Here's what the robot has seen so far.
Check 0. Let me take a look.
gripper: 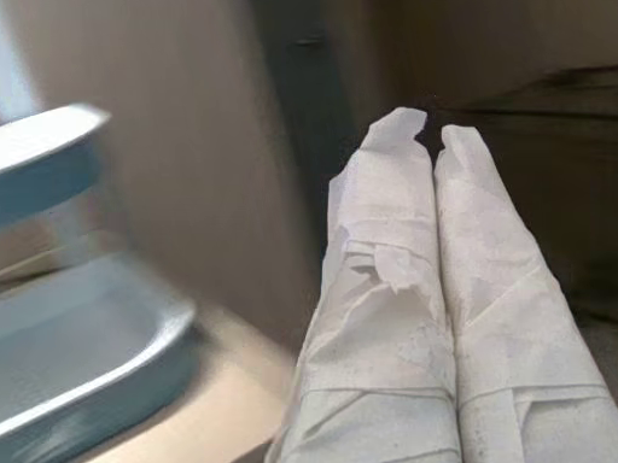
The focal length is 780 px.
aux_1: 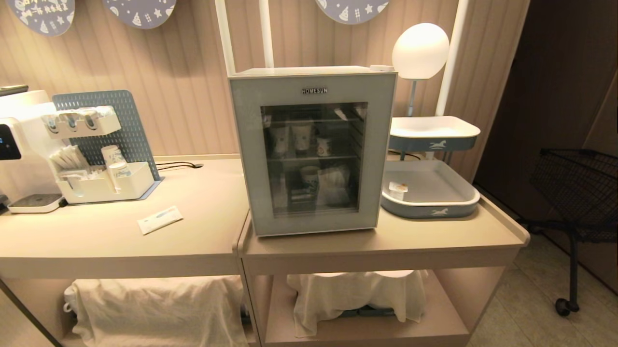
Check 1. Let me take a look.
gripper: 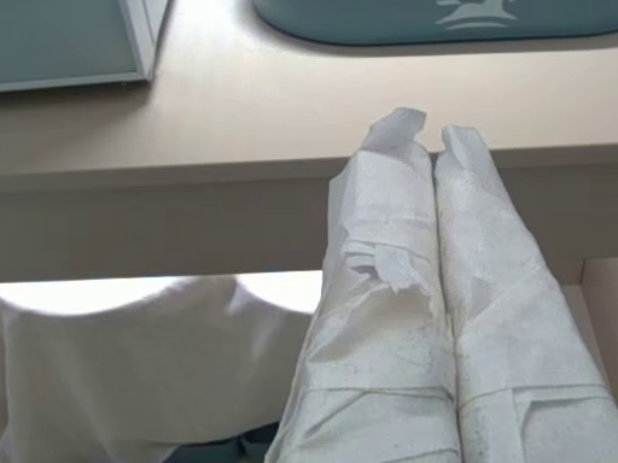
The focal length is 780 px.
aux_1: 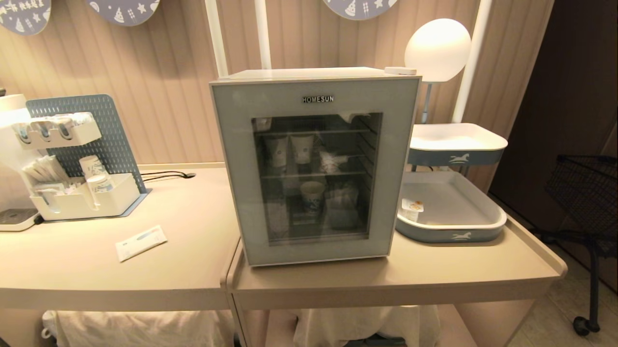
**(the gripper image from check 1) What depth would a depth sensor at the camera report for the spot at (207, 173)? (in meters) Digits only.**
0.47

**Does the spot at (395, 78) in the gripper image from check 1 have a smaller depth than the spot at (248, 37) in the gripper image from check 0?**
Yes

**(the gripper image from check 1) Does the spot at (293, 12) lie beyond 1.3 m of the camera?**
No

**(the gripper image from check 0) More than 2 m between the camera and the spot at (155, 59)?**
No

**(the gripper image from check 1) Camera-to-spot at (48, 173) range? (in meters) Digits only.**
0.48

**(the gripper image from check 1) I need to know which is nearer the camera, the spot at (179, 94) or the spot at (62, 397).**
spot at (179, 94)

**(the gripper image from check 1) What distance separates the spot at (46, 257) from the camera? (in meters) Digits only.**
0.53

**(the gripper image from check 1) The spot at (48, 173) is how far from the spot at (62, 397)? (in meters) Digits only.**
0.39

